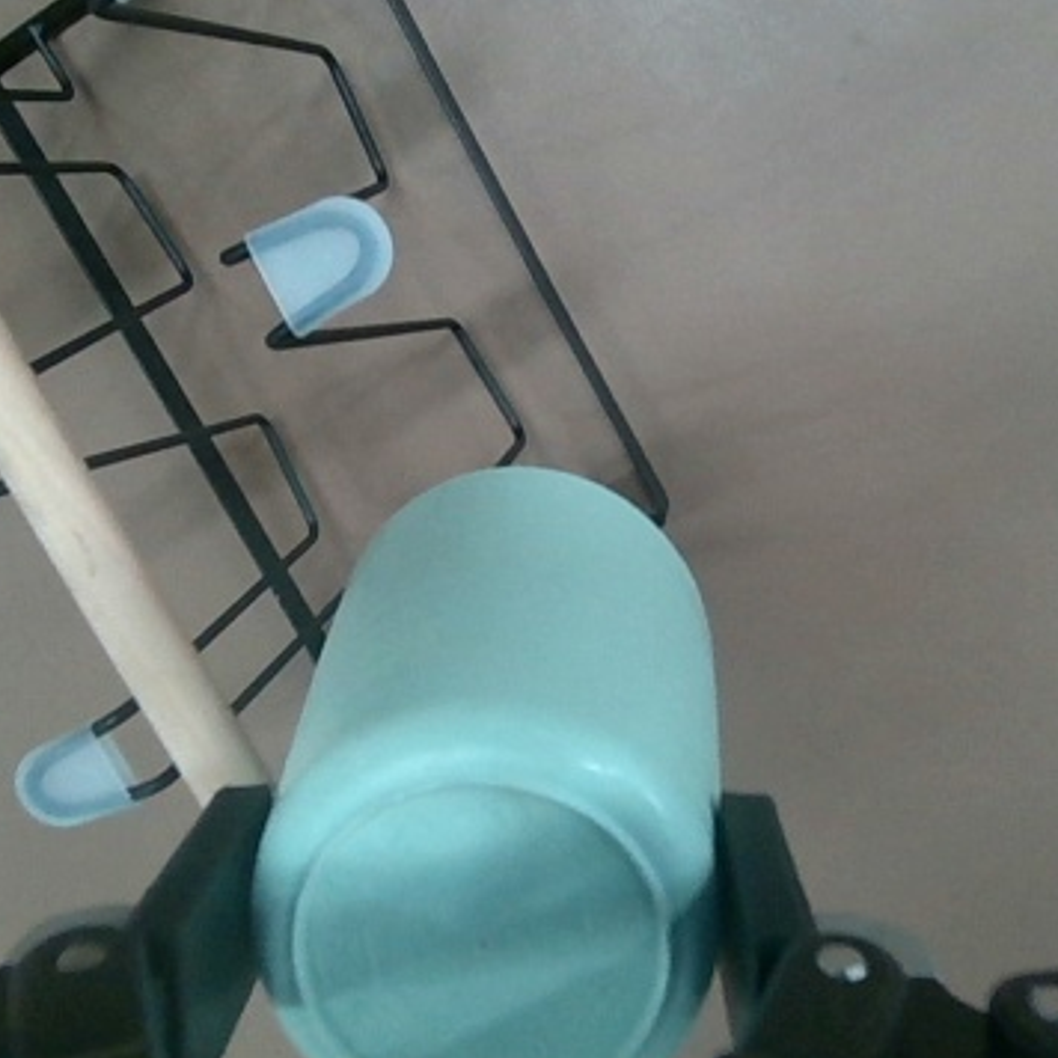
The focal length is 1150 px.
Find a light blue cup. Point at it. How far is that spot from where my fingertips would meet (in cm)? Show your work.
Where the fingertips would meet: pixel (502, 848), depth: about 16.4 cm
Light blue cup: pixel (488, 848), depth: about 12.9 cm
Forward = object depth - fingertip depth = 12.9 - 16.4 = -3.5 cm
Right of the fingertips: about 0.1 cm
Down from the fingertips: about -1.3 cm
Distance = sqrt(forward^2 + right^2 + down^2) = sqrt((-3.5)^2 + 0.1^2 + (-1.3)^2) = 3.7 cm
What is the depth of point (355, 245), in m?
0.21
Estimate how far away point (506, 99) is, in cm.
34.5
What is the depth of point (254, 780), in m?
0.21
